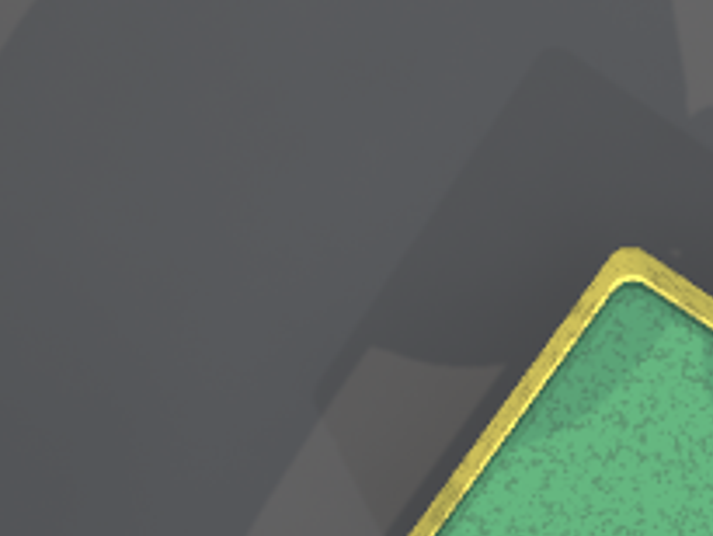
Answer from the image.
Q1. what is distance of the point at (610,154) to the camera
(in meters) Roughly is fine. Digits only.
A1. 0.17

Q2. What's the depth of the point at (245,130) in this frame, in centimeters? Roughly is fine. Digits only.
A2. 18

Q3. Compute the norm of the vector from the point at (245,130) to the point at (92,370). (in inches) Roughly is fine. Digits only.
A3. 2

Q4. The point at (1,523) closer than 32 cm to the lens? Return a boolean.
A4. true

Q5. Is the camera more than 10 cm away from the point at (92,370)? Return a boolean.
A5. true

